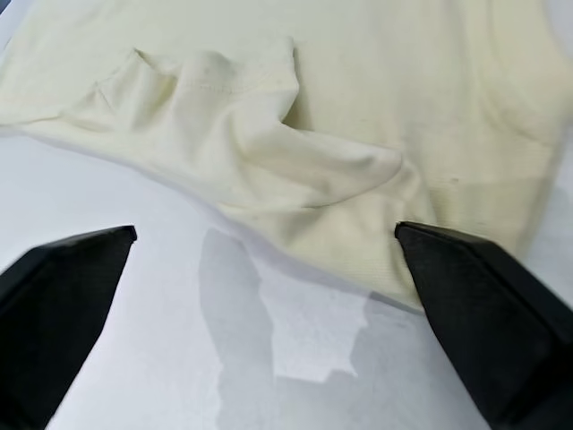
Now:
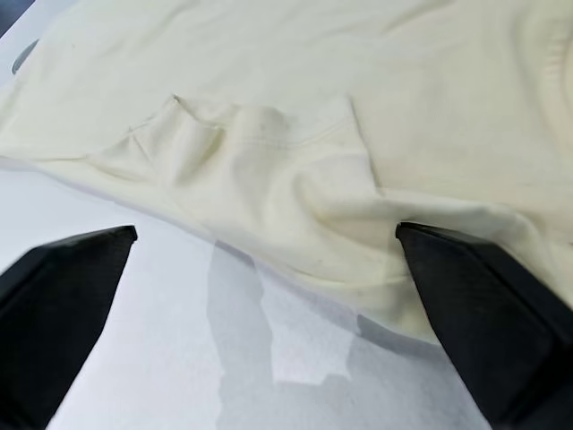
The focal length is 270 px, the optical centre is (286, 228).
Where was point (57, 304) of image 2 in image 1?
on the gripper
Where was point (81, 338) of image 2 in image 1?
on the gripper
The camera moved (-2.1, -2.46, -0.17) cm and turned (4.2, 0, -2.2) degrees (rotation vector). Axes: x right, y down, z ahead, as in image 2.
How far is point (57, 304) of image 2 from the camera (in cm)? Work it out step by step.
Same point in image 1: it moves with the camera, so can't triangulate
Estimated depth ~ 6.4 cm
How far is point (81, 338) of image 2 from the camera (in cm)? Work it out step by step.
Same point in image 1: it moves with the camera, so can't triangulate
Estimated depth ~ 7.1 cm
